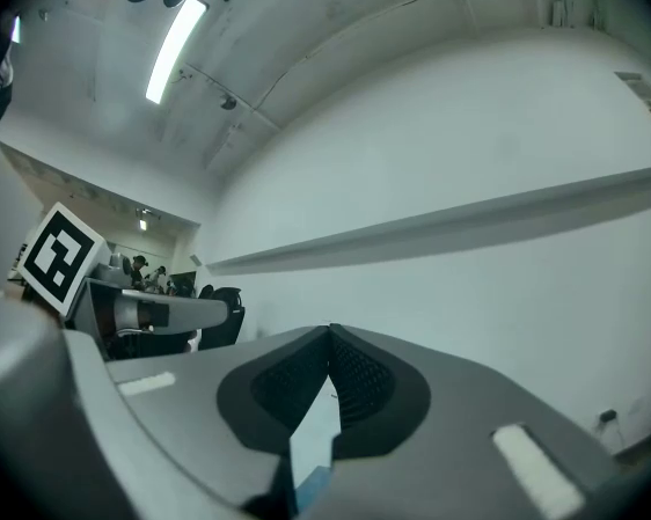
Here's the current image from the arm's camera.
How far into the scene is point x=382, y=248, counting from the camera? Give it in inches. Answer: About 36.5 inches from the camera.
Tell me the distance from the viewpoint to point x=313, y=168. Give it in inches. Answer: 46.9 inches from the camera.
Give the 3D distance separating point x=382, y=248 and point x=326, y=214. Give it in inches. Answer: Roughly 15.2 inches in a straight line.
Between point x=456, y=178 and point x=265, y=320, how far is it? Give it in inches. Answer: That's roughly 63.1 inches.
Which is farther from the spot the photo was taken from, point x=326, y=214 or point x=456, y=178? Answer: Point x=326, y=214, I'd say.
